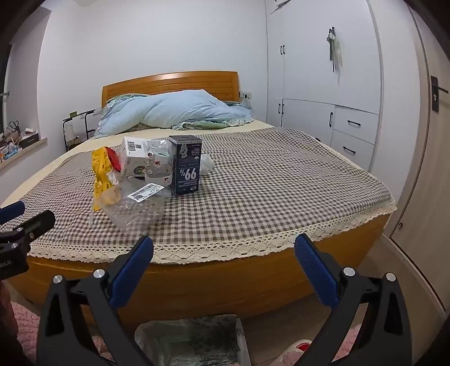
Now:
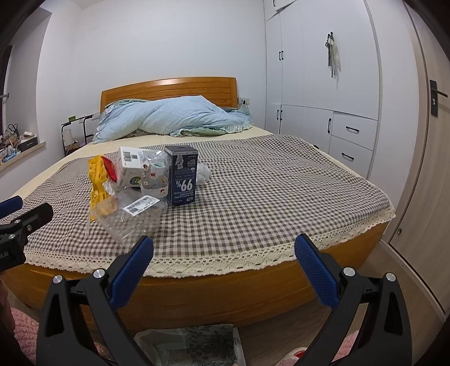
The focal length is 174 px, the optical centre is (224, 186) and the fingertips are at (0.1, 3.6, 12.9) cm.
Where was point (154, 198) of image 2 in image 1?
[159, 185]
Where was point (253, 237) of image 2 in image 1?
[257, 224]
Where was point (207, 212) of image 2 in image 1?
[211, 200]
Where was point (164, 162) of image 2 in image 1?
[169, 151]
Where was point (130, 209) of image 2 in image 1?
[135, 196]
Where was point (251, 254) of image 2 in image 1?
[254, 240]
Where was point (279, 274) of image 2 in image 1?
[282, 262]
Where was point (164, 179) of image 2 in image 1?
[168, 168]
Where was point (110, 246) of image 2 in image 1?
[114, 234]
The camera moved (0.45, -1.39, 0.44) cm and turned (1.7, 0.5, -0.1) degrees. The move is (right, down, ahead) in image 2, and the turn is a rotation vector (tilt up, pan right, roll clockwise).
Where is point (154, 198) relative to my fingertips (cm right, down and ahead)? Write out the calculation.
Match in image 1: (159, 185)
Lens distortion: small
Without the rotation = (159, 185) rotated by (-1.7, -0.5, 0.1) degrees = (157, 190)
Parallax in y = 190 - 198 = -8 px, too small to triangulate
Depth by eye ~ 30.1 cm
Right of the camera ~ -12.8 cm
Down from the camera ~ 2.1 cm
From the fingertips = (right, down, depth) - fingertips = (-12.8, 2.1, 30.1) - (0.1, 3.6, 12.9) = (-12.9, -1.5, 17.2) cm
Would the fingertips close on that exact spot? no
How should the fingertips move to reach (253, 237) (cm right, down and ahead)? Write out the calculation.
Match in image 1: (257, 224)
Lens distortion: small
Without the rotation = (257, 224) rotated by (-1.7, -0.5, 0.1) degrees = (256, 229)
Parallax in y = 229 - 237 = -8 px, too small to triangulate
Depth by eye ~ 30.8 cm
Right of the camera ~ 5.5 cm
Down from the camera ~ 9.3 cm
From the fingertips = (right, down, depth) - fingertips = (5.5, 9.3, 30.8) - (0.1, 3.6, 12.9) = (5.4, 5.7, 17.9) cm
Would the fingertips close on that exact spot? no
